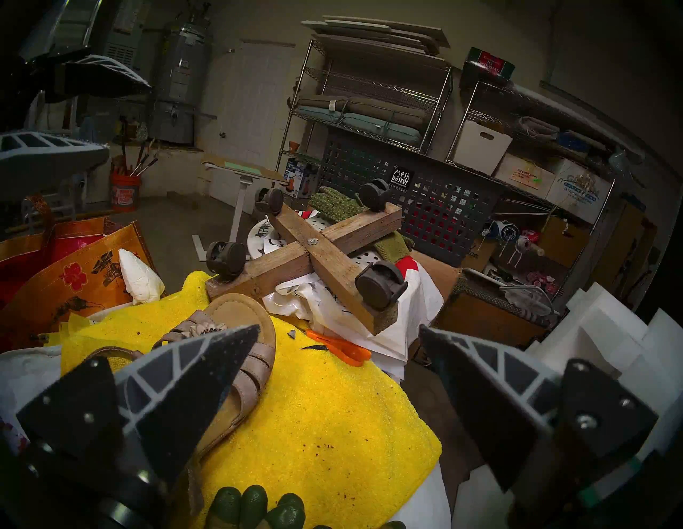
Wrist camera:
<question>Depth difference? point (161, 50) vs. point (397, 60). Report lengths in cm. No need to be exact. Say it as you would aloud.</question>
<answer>sixty-one centimetres</answer>
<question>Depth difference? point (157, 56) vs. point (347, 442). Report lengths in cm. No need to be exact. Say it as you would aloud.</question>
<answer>two hundred twenty-five centimetres</answer>
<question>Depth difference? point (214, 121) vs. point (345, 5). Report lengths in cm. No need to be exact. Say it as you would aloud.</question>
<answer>ninety-six centimetres</answer>
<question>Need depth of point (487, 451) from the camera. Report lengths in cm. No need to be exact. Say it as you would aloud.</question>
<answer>six centimetres</answer>
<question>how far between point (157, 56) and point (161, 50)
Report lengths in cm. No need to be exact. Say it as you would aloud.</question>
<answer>nine centimetres</answer>
